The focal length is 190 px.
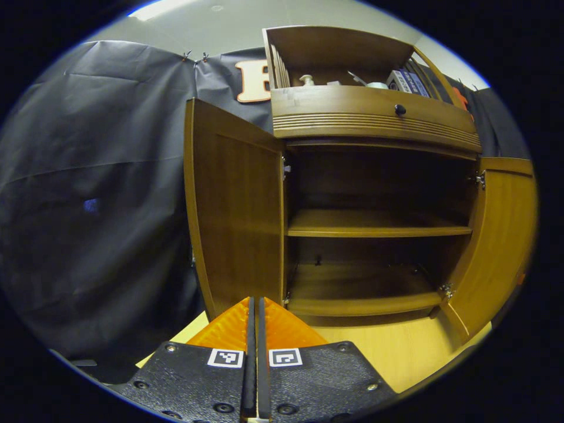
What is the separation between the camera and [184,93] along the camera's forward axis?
0.55 m

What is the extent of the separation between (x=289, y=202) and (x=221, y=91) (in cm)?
71.8

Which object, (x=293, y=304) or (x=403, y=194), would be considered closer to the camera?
(x=293, y=304)

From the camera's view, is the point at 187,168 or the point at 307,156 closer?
the point at 187,168

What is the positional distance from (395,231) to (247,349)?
0.42 meters

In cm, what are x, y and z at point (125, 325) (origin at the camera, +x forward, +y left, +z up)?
(34.5, 50.9, -44.4)

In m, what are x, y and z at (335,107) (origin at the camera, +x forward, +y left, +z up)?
(0.326, -0.120, 0.244)

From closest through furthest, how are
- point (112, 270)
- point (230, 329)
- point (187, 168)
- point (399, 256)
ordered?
point (230, 329)
point (187, 168)
point (112, 270)
point (399, 256)

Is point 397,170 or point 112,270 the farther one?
point 397,170

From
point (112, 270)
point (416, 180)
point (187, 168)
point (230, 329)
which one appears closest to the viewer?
point (230, 329)

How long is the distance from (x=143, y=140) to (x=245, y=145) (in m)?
0.46

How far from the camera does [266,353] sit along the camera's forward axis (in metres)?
0.06

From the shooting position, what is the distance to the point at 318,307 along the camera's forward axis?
50.2 cm

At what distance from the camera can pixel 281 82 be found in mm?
463

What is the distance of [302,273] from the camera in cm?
70.5

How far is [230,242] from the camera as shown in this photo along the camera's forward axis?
20.9 centimetres

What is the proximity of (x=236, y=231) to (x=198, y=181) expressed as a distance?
91 millimetres

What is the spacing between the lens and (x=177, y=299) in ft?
2.18

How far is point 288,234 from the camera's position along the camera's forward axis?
422 millimetres

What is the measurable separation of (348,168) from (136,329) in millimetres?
1030

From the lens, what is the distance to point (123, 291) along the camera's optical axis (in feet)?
1.24

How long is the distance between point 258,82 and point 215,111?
0.80 meters

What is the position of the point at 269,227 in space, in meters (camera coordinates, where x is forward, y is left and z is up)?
(0.334, 0.021, -0.032)
